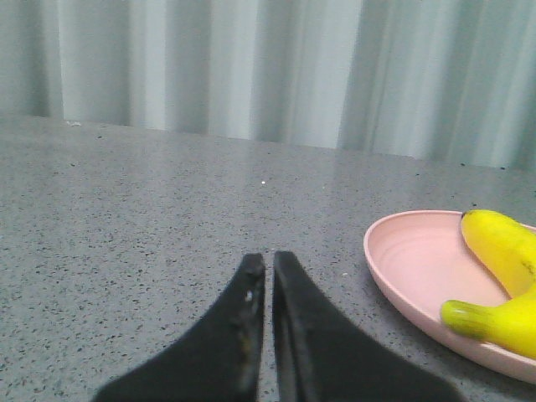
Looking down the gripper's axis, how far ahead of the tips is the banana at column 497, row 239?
approximately 7.0 in
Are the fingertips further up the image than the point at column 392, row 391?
yes
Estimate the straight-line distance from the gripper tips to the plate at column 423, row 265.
approximately 9.7 in
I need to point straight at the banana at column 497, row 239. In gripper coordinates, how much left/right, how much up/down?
right: 6.9 in, down: 3.0 in
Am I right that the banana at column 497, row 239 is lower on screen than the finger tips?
no
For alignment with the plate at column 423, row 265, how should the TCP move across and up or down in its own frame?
right: 4.9 in, down: 4.1 in
